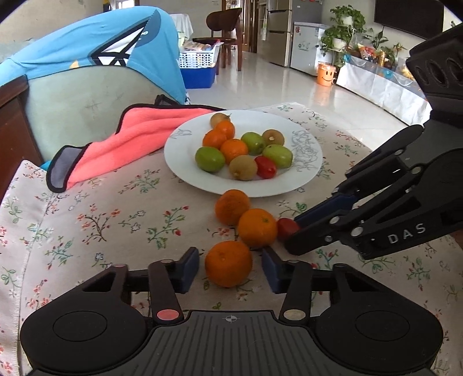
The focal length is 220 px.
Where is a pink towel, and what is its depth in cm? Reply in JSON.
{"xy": [143, 131], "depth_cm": 27.9}
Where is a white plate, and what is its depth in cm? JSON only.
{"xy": [181, 148], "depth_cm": 26.7}
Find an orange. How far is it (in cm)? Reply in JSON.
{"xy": [229, 260], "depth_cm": 14.1}
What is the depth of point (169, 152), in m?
0.256
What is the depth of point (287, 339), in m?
0.047
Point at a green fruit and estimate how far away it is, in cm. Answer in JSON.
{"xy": [280, 154], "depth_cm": 23.4}
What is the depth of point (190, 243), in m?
0.177
